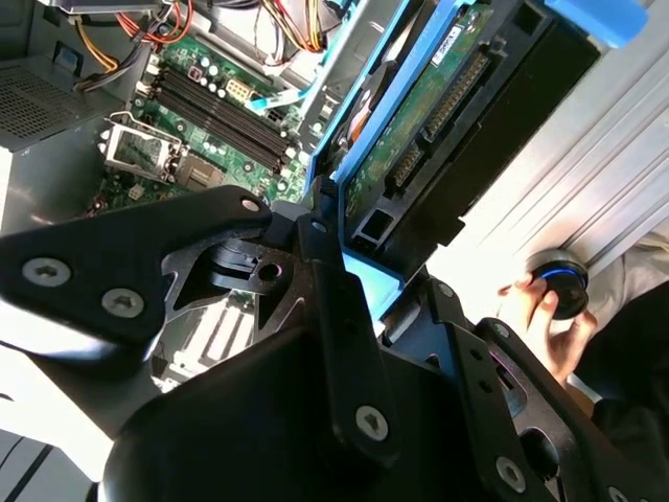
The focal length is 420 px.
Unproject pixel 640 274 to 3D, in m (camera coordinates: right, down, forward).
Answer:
(0.498, 0.040, 0.663)

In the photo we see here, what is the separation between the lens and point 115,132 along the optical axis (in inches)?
15.18

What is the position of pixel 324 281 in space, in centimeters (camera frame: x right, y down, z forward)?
(-0.2, 0.7, 9.1)

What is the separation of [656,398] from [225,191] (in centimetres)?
77.5

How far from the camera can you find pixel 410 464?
69mm

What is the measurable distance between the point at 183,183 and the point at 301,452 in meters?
0.41

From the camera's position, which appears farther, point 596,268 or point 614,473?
point 596,268

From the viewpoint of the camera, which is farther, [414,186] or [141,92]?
[141,92]

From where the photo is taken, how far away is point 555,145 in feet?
1.31

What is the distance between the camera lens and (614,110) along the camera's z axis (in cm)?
37.6

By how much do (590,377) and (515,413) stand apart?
809mm

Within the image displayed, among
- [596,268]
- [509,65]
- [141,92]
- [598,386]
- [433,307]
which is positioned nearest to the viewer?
[509,65]

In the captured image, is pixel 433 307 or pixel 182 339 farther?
pixel 182 339

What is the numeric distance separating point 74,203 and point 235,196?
1.270ft

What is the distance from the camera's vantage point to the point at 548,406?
0.10 meters

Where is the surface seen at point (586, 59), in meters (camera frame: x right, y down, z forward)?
(0.058, -0.044, 0.094)

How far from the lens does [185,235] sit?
8.8 cm

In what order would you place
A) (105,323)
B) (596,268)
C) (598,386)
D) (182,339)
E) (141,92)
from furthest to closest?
(598,386), (596,268), (182,339), (141,92), (105,323)

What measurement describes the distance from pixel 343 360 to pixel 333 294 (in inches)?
0.72

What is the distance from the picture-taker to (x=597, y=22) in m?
0.09

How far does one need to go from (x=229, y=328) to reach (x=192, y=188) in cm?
16.1

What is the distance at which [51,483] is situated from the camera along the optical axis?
1.11 metres

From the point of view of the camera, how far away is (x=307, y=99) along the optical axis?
25.3cm
